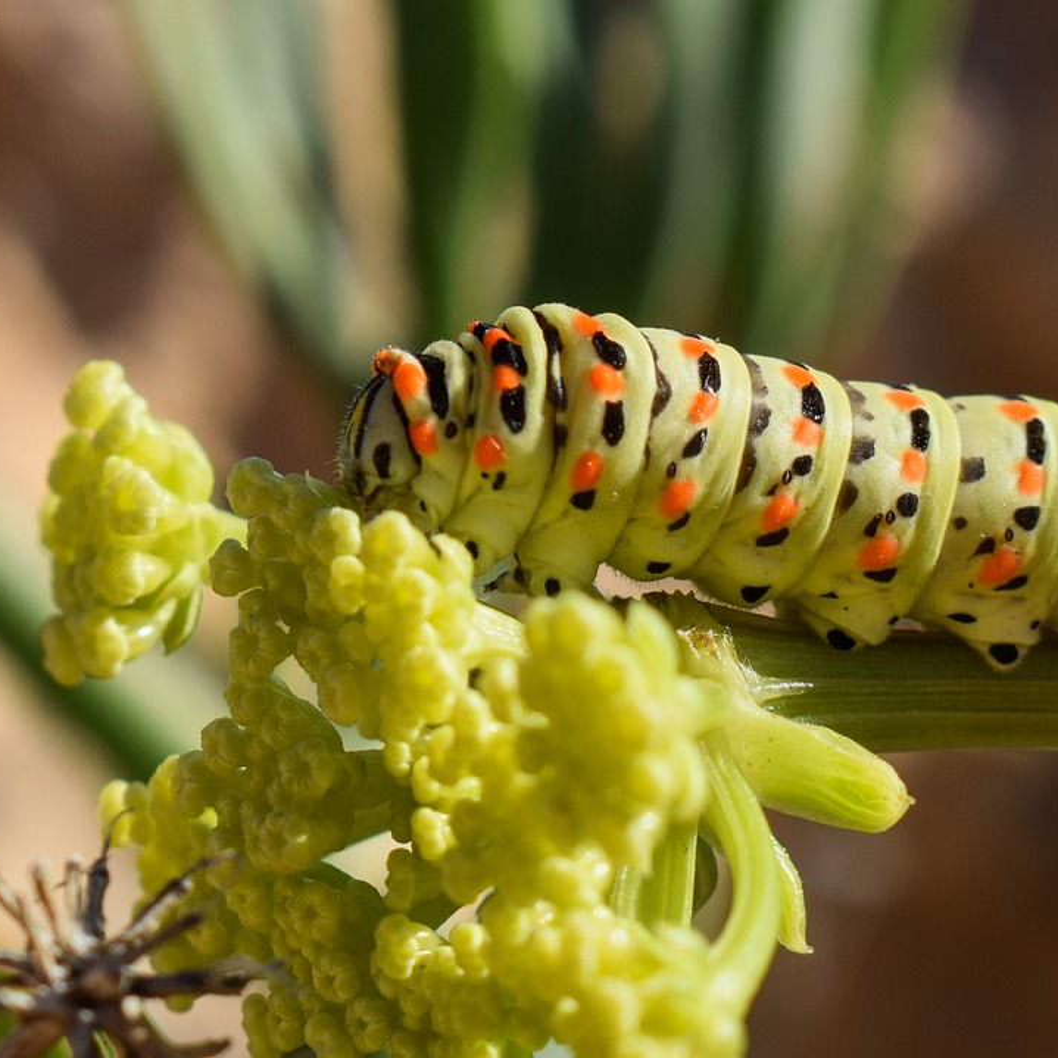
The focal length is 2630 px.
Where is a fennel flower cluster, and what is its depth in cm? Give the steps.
Pixel: (458, 790)
Opposite edges: (56, 476), (740, 1011)
Span in pixels = sqrt((740 - 56)^2 + (1011 - 476)^2) = 868 px
Real span: about 2.6 cm
Distance from the camera = focal length * real span / span in pixels = 2630 * 2.6 / 868 = 7.9 cm
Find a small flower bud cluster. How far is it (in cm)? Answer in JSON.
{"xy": [124, 530], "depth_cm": 8.6}
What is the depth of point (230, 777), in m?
0.083
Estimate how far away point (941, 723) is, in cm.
9.2
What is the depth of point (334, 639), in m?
0.081
